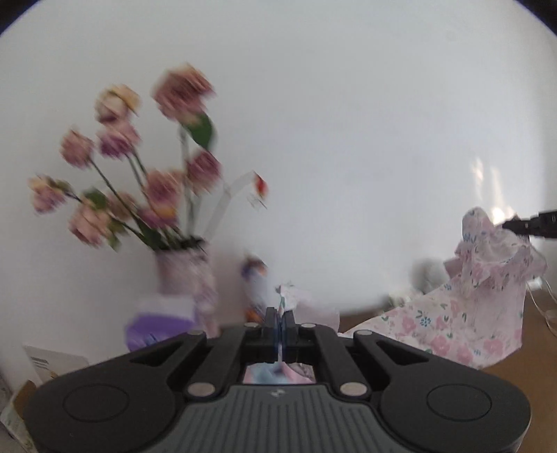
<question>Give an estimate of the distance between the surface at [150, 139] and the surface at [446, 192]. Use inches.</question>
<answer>32.3</answer>
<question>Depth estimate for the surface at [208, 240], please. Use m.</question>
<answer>0.614</answer>
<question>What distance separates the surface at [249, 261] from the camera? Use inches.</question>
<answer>23.1</answer>
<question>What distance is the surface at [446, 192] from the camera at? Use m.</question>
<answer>0.645</answer>
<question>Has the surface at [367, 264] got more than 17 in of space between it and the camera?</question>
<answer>Yes.</answer>
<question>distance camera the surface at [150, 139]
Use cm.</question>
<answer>52.3</answer>
